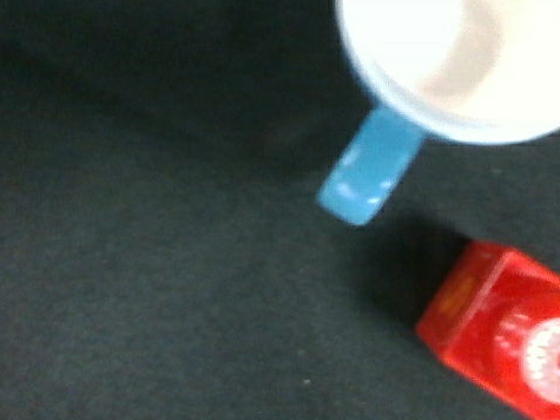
### depth from camera for the point at 124,216
In centimetres, please.
About 20.7 cm.

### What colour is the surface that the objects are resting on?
The surface is black or very dark grey.

### Not the pixel distance, the real one: how far is the blue cup at pixel 491,17 from the red block at pixel 526,335? In centimetres, please.
About 9.0 cm.

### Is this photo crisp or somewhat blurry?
Somewhat blurry

### If I'm looking through this camera, how far away is the red block at pixel 526,335? In centimetres, please.
About 15.0 cm.

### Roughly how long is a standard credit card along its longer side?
A standard credit card is about 8.6 centimetres long.

### The blue cup at pixel 491,17: less than 47 cm from camera?
Yep.

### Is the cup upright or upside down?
Upright

